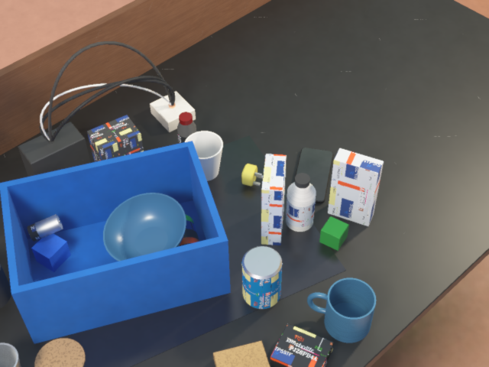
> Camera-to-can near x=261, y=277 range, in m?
Depth: 1.34 meters.
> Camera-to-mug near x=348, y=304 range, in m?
Depth: 1.42 meters.
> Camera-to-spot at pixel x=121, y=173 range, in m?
Depth: 1.47 meters.
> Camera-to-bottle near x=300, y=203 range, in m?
Depth: 1.48 meters.
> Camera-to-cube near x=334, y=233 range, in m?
Depth: 1.49 meters.
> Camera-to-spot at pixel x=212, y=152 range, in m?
Depth: 1.65 meters.
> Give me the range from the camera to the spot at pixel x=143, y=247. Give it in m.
Depth: 1.45 meters.
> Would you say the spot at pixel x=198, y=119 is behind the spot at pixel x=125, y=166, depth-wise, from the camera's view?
yes
